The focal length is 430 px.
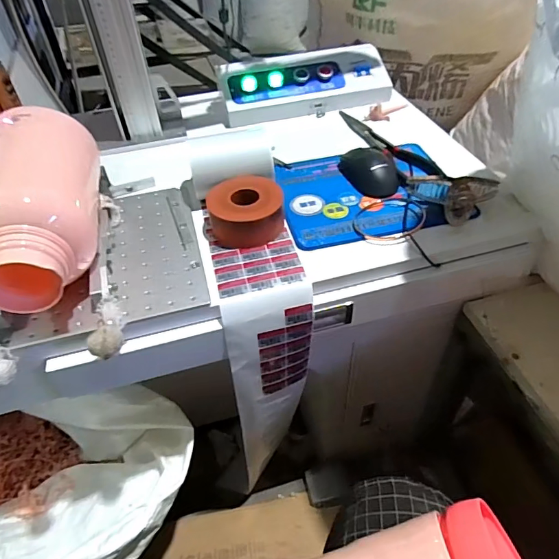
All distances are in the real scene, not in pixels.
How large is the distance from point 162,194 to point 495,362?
0.523m

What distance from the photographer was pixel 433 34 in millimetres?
953

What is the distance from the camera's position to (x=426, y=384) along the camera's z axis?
0.767 meters

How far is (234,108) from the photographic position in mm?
773

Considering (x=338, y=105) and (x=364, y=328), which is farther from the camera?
(x=338, y=105)

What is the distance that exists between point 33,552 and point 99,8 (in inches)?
31.36

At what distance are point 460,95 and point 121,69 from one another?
2.605 ft

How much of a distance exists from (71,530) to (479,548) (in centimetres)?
64.8

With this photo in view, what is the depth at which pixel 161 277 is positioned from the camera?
20.38 inches

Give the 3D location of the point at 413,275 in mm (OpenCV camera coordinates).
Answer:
(167, -5, 541)

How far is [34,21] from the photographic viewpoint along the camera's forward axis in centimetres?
196.1

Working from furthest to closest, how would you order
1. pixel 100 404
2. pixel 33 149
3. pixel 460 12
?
pixel 460 12
pixel 100 404
pixel 33 149

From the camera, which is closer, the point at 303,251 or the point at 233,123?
the point at 303,251

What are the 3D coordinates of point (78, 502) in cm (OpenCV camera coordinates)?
(-32.1, 35.6, 69.0)

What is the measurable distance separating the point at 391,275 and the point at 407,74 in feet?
2.301

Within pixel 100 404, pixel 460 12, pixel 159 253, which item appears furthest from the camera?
pixel 460 12

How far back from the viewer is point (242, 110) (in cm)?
77.8

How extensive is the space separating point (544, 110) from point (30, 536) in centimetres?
87.1

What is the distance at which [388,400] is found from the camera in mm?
773

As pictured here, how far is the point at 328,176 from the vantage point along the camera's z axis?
2.141 feet

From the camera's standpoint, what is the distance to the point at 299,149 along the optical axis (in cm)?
71.4

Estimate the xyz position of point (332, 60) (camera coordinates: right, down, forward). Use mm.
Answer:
(102, -421, 829)
